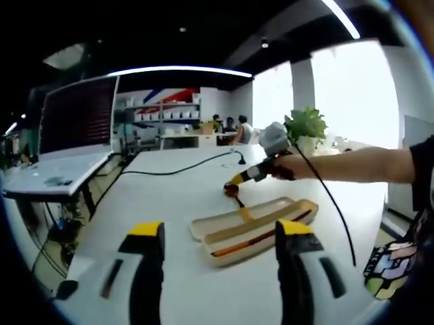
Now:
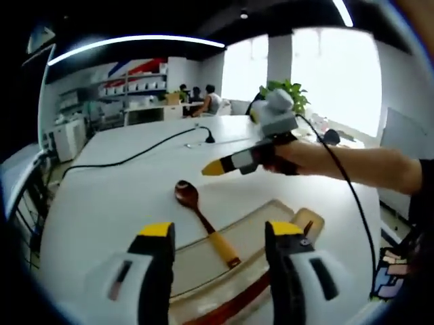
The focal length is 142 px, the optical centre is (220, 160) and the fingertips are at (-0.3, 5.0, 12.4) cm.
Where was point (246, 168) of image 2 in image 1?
[257, 177]
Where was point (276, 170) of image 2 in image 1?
[280, 177]
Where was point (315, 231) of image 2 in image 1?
[311, 217]
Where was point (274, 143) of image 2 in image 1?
[273, 158]
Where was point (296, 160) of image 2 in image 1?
[292, 168]
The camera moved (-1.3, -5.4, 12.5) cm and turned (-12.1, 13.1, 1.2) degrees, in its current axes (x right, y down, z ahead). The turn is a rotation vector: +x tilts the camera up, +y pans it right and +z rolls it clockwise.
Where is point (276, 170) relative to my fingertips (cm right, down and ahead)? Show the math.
Same point in image 1: (280, 177)
Lens distortion: too large to triangulate
Depth by eye ≈ 22.5 cm
Right of the camera ≈ 9.3 cm
Down from the camera ≈ 1.7 cm
From the fingertips = (right, down, depth) - fingertips = (9.3, 1.7, 22.5) - (-0.3, 5.0, 12.4) = (9.6, -3.3, 10.1) cm
Between the fingers? no
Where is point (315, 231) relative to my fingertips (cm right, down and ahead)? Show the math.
Same point in image 1: (311, 217)
Lens distortion: too large to triangulate
Depth by eye ≈ 15.8 cm
Right of the camera ≈ 14.3 cm
Down from the camera ≈ 10.7 cm
From the fingertips = (right, down, depth) - fingertips = (14.3, 10.7, 15.8) - (-0.3, 5.0, 12.4) = (14.6, 5.7, 3.4) cm
Between the fingers? no
